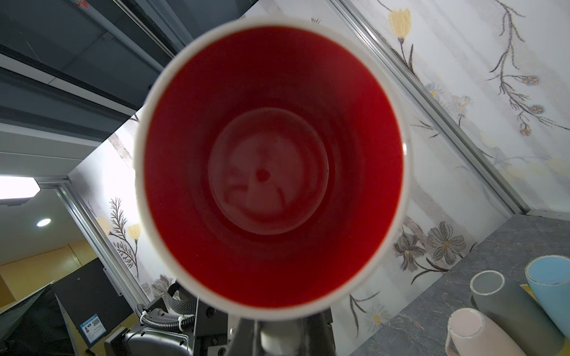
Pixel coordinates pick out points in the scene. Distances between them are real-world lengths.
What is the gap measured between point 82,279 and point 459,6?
1.240 m

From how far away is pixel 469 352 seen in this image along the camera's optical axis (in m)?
0.357

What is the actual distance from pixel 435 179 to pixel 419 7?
0.432 m

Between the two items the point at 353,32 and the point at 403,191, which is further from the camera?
the point at 353,32

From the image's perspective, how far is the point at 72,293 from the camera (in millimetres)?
734

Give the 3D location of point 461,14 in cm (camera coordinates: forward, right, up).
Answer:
(44.4, 35.6, 31.0)

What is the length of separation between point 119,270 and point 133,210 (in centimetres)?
16.8

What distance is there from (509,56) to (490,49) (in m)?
0.036

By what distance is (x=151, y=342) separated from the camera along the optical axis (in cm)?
32.9

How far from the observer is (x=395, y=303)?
2.229ft

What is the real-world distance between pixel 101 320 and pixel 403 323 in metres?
0.923

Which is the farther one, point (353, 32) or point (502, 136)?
point (353, 32)

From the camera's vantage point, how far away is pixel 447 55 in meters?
0.524

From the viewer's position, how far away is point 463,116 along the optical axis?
60.6 cm

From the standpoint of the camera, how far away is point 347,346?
67.9 centimetres

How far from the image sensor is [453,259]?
26.39 inches

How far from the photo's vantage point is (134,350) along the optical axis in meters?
0.338

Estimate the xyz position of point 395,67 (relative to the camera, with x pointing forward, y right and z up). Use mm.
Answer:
(651, 323, 306)

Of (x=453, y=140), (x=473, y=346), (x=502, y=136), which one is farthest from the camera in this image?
(x=453, y=140)

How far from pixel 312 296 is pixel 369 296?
2.371 ft

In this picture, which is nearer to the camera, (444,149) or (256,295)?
(256,295)

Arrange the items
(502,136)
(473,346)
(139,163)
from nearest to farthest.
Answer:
(139,163) → (473,346) → (502,136)

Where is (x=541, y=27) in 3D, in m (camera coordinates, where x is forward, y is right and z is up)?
(0.362, 0.420, 0.232)
